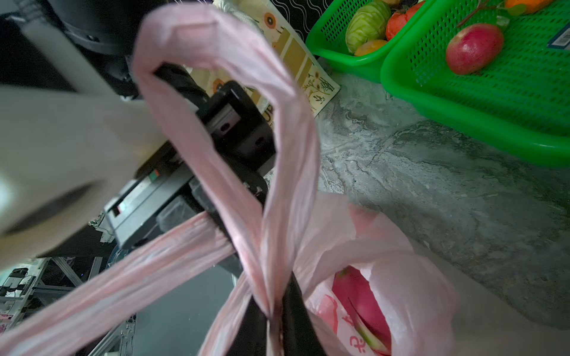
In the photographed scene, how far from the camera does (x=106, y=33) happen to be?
0.10 m

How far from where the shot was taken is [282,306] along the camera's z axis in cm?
7.7

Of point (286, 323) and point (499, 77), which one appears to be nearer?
point (286, 323)

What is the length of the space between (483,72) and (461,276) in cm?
28.3

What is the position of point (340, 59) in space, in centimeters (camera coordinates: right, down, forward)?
(12.9, -20.6, 38.6)

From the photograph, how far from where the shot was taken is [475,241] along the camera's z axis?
237mm

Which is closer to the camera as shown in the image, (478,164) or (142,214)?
(142,214)

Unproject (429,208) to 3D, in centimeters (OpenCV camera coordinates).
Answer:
(21.8, 4.7, 27.9)

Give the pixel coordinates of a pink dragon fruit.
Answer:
(361,296)

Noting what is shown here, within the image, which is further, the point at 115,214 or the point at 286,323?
the point at 115,214

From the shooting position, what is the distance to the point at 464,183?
267 millimetres

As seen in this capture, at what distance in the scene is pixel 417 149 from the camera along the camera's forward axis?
32.1cm

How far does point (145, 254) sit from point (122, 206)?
3.4 cm

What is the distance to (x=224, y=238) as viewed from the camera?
96 mm

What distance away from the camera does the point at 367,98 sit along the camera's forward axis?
428 millimetres

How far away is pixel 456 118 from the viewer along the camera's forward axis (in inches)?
8.70

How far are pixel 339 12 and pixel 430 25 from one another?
26.8cm

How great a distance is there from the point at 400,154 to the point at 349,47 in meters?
0.27
